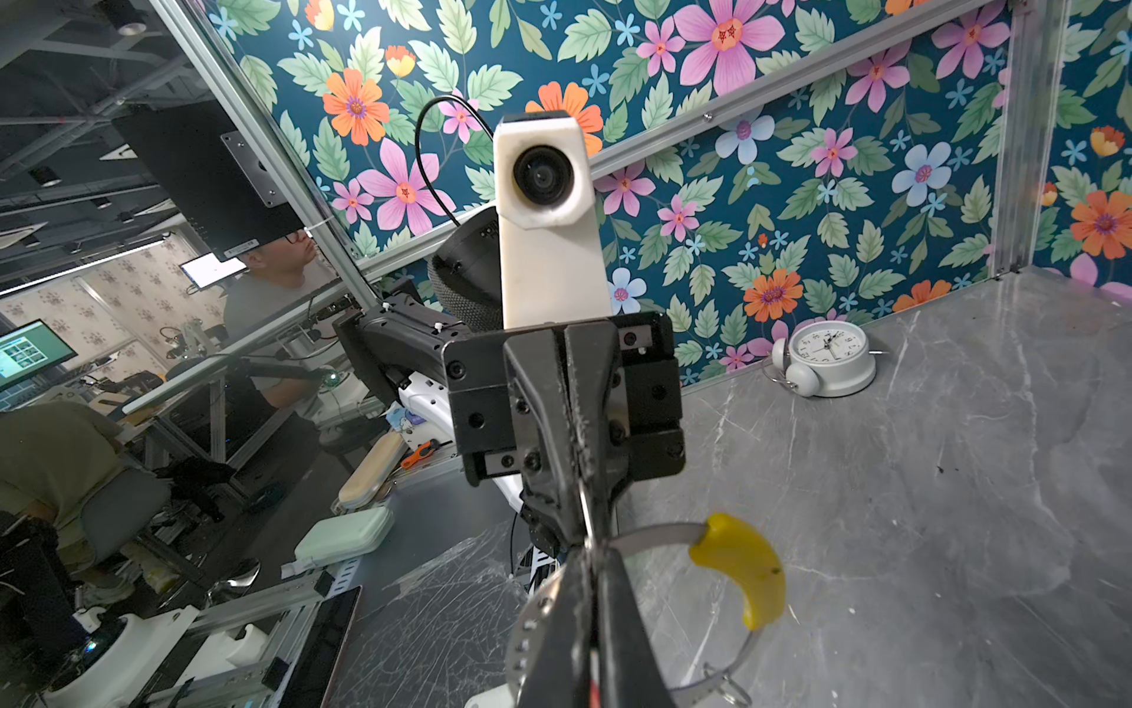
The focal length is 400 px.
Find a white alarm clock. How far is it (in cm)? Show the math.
Location: (827, 364)
Opposite edges: (810, 323), (835, 396)
Span in the image = sqrt((835 - 810)^2 + (396 - 323)^2) = 77 px
Actual span ≈ 11.8 cm
Depth = focal length * actual span / span in the image = 400 * 11.8 / 77 = 61.3 cm
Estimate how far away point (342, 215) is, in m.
0.629
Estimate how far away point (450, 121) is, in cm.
58.0
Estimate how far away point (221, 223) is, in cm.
65.5
